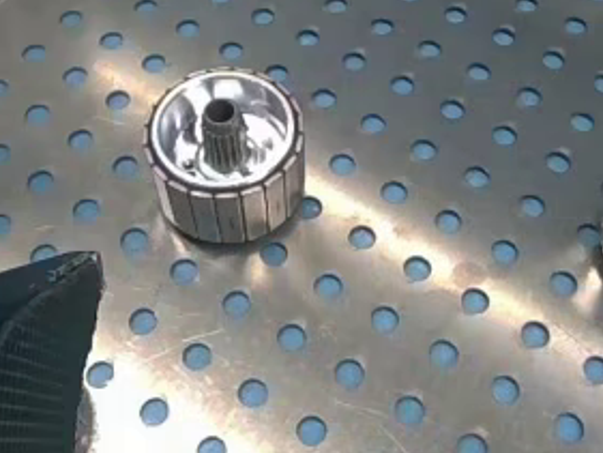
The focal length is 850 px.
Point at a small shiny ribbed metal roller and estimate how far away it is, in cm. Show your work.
Pixel: (224, 134)
Edge pixels: (224, 69), (224, 241)
Apparent size = 241 - 69 = 172 px
True size ≈ 4.7 cm
Distance from the camera = focal length · true size / apparent size = 850 · 4.7 / 172 = 23.2 cm
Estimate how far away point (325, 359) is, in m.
0.222
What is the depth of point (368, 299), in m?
0.230
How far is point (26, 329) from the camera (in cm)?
7.8
